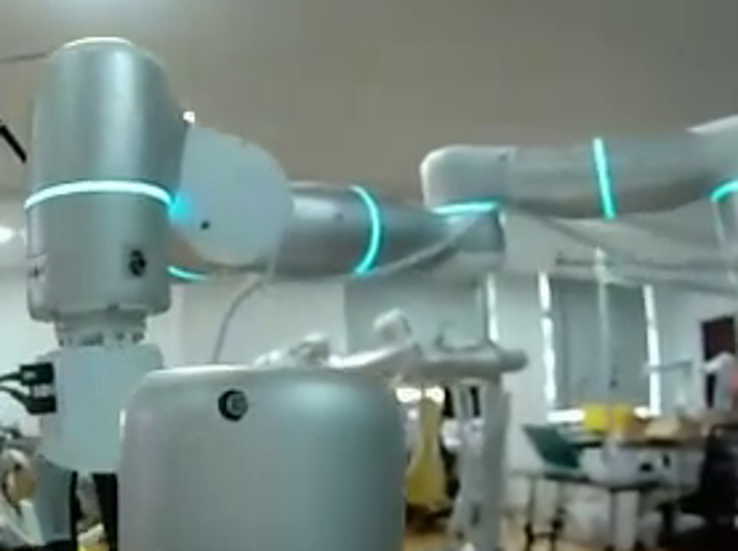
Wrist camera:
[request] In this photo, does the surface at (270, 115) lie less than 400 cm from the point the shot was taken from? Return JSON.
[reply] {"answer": true}
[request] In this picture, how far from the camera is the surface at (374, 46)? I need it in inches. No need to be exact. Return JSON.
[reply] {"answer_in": 102}
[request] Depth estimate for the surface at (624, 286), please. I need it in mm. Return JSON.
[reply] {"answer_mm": 4929}
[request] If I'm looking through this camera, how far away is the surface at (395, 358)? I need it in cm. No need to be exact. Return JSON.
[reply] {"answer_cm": 162}
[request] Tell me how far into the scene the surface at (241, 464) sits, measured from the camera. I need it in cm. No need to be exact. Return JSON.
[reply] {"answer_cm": 7}
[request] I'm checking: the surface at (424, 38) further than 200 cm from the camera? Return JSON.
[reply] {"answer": true}
